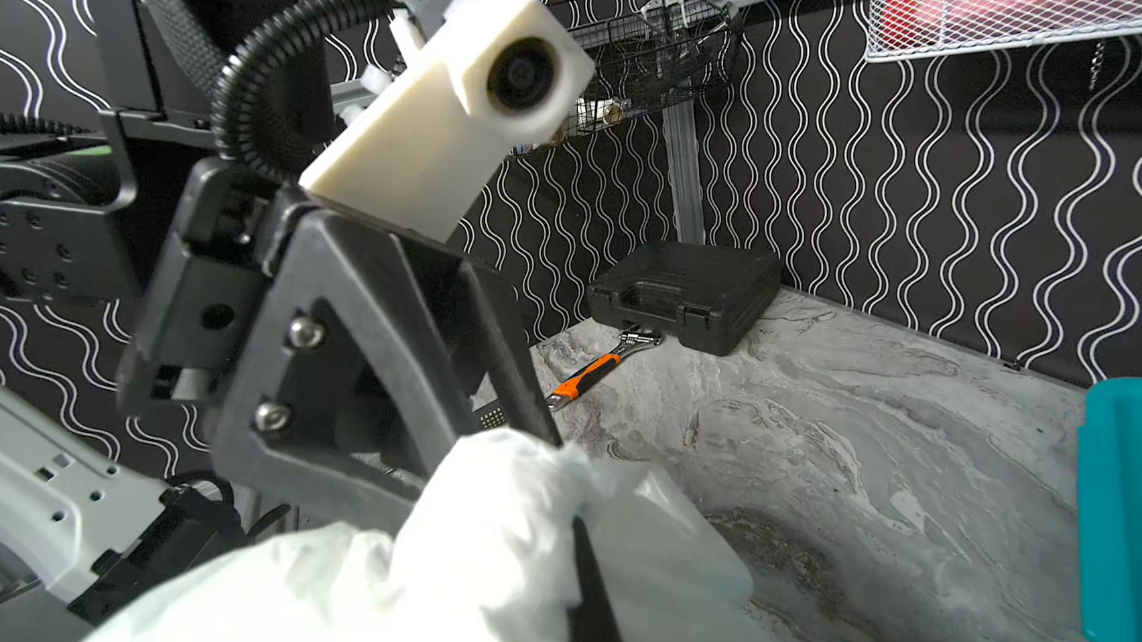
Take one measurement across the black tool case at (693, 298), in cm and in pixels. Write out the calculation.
Real span ≈ 26.5 cm
Edge pixels: (588, 288), (767, 305)
Apparent span = √((767 − 588)² + (305 − 288)²) = 180 px
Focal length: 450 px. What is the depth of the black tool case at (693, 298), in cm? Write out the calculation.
Distance from the camera = focal length × real span ÷ apparent span = 450 × 26.5 ÷ 180 = 66.2 cm
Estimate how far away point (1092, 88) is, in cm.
38.7
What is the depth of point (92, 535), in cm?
28.9
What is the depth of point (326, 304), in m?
0.10
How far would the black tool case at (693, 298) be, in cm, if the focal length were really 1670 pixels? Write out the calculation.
Distance from the camera = focal length × real span ÷ apparent span = 1670 × 26.5 ÷ 180 = 245.9 cm
